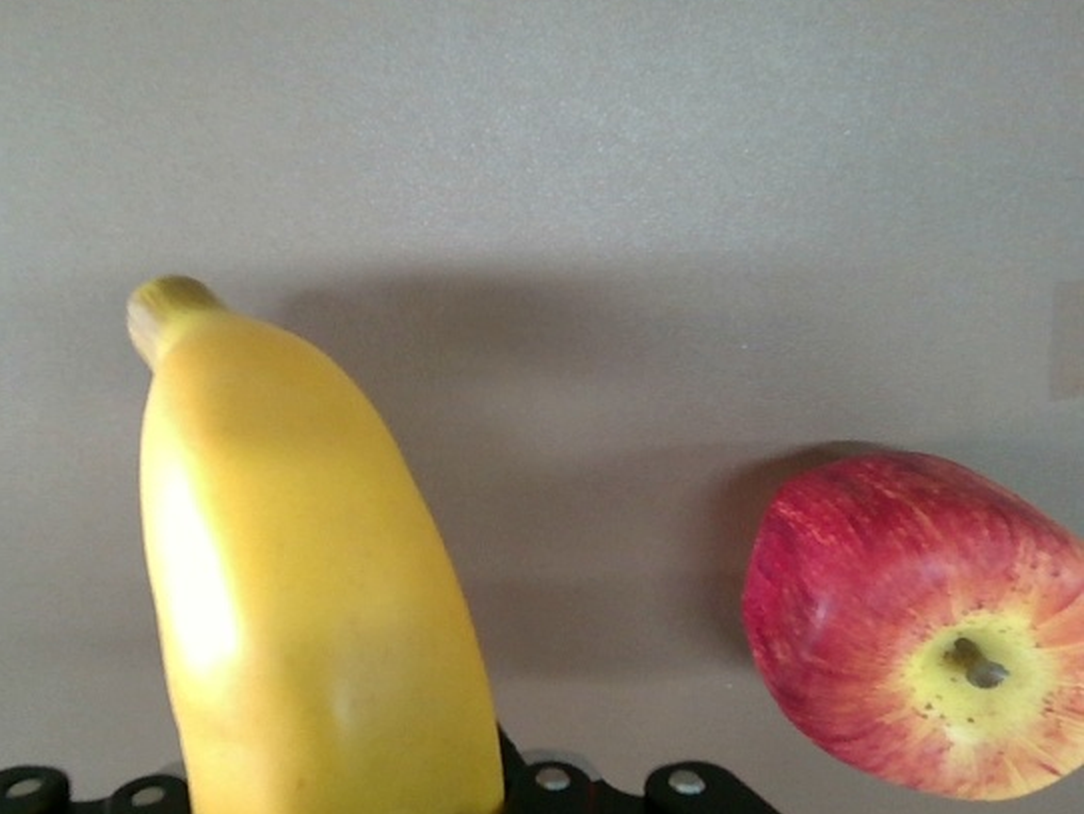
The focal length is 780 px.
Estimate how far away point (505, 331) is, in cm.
19.2
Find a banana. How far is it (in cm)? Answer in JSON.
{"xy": [303, 599], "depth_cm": 8.8}
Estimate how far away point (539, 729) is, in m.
0.22
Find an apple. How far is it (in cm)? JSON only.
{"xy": [925, 619], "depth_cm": 14.3}
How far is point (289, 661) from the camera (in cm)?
8.5
